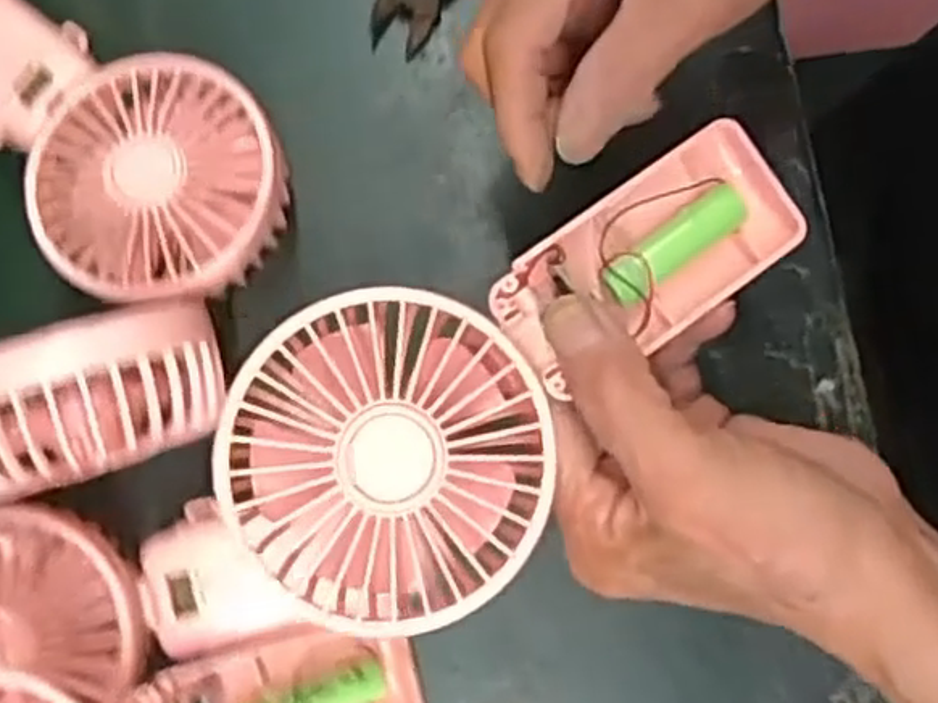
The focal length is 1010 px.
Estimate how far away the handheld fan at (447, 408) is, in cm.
28.9
